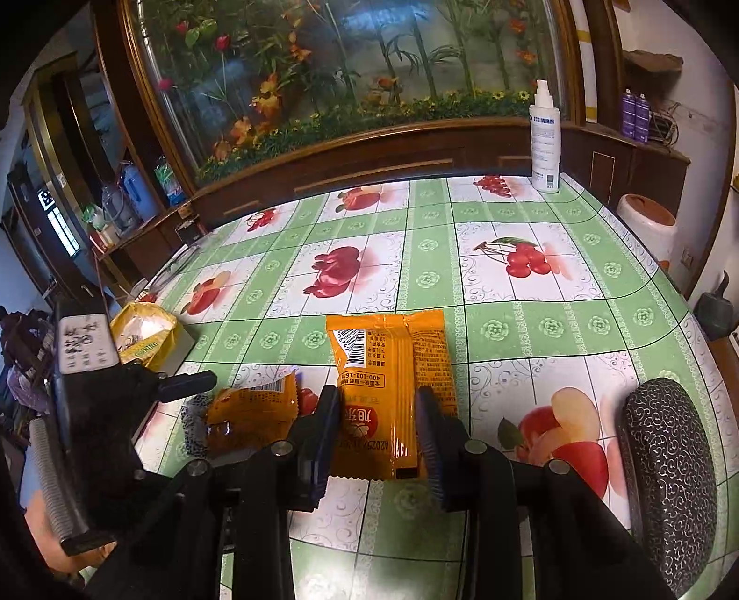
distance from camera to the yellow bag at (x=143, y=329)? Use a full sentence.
From the lens, the yellow bag at (x=143, y=329) is about 296 mm away.
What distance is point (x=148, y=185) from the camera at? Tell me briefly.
Point (x=148, y=185) has a depth from the camera of 1131 mm.
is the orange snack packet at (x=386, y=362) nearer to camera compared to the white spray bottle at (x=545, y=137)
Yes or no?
Yes.
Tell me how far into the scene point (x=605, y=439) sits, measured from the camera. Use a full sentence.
From the viewpoint of this photo, point (x=605, y=439) is 122 mm away.
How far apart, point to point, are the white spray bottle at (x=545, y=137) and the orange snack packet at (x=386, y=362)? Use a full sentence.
Measured in 3D, the distance from the white spray bottle at (x=545, y=137) to the orange snack packet at (x=386, y=362) is 386 mm.
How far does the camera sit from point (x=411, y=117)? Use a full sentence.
The distance from the camera to point (x=411, y=117) comes out to 950 mm.
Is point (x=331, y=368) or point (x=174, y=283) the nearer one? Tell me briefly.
Depth-wise, of point (x=331, y=368) and point (x=174, y=283), the nearer is point (x=331, y=368).
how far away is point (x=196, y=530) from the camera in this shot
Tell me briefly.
In camera coordinates, point (x=196, y=530) has a depth of 39 mm.
